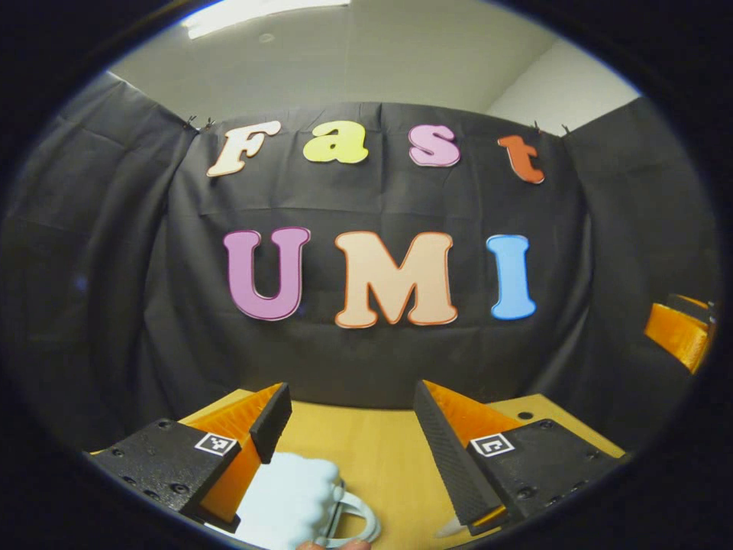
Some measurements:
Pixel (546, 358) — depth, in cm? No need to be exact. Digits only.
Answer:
62
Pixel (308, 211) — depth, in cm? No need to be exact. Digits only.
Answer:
68
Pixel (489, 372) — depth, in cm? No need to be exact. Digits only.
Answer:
64
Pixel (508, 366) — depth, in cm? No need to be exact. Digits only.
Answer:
64
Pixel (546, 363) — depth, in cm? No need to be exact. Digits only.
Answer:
62
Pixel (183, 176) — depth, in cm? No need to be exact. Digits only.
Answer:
72
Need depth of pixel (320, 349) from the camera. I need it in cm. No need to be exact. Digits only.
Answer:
68
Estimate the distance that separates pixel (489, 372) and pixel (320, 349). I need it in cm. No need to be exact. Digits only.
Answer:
54
